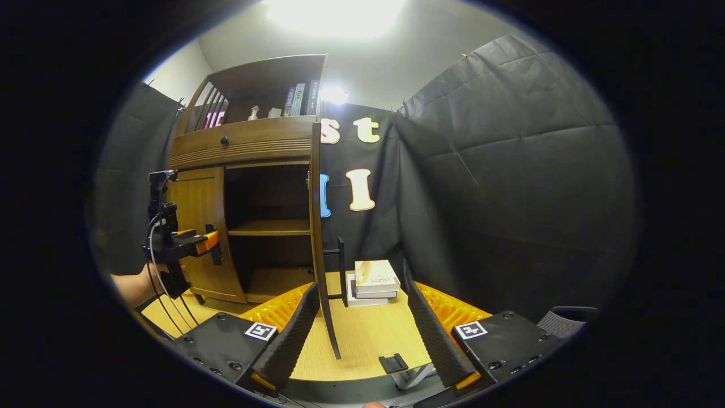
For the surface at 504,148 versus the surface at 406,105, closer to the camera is the surface at 504,148.
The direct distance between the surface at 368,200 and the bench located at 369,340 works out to 40.9in.
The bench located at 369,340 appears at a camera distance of 16.9in.
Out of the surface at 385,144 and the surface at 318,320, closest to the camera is the surface at 318,320.
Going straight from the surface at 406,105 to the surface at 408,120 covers 7.3in.
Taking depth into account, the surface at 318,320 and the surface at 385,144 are 55.0in apart.
